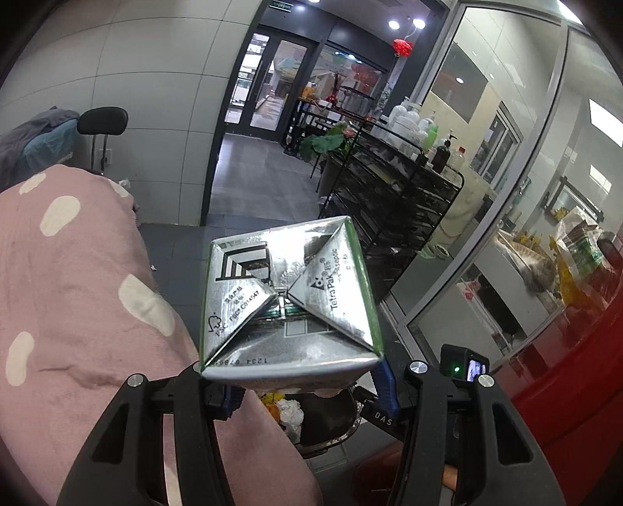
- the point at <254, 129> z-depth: 382.4 cm
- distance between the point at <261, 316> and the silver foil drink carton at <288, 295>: 1.2 cm
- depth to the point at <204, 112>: 91.8 cm
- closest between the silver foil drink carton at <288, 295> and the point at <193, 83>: the silver foil drink carton at <288, 295>
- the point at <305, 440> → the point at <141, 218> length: 143.0 cm
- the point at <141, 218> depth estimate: 116.4 cm
